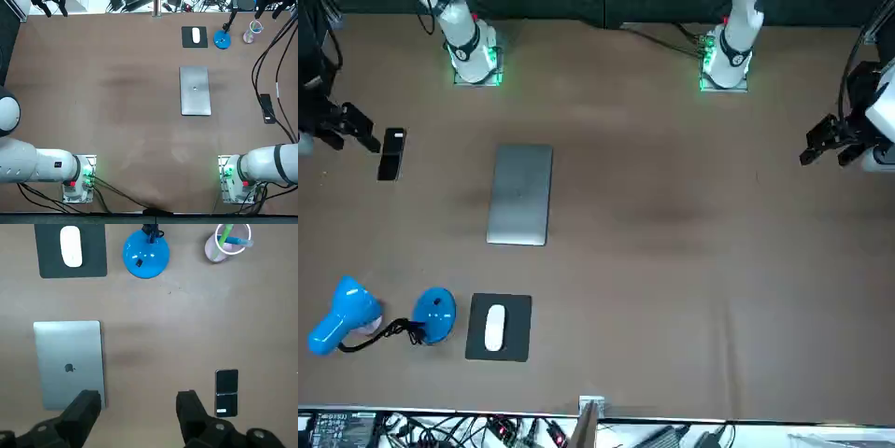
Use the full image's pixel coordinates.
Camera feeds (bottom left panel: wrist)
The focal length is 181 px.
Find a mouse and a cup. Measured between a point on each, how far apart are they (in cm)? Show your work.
Mouse: at (71, 246), depth ≈ 51.8 cm
Cup: at (215, 253), depth ≈ 49.5 cm
Difference across the image ≈ 41.1 cm
Depth difference = 51.8 - 49.5 = 2.3 cm
Total distance = sqrt(difference across the image^2 + depth difference^2) = sqrt(41.1^2 + 2.3^2) = 41.2 cm
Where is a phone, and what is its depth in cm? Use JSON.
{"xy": [226, 392], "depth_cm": 61.1}
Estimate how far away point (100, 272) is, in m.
0.550
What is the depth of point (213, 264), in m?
0.547
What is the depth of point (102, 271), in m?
0.549
